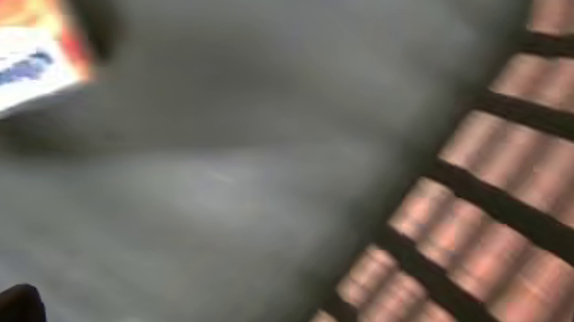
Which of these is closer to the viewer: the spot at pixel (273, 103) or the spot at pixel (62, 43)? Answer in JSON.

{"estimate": "spot at pixel (62, 43)"}

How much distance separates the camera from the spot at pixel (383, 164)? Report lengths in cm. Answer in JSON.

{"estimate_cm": 23.7}

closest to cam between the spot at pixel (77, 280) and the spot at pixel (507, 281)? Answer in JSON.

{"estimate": "spot at pixel (507, 281)"}

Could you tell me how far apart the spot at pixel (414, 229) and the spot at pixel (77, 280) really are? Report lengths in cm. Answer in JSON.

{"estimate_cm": 14.2}

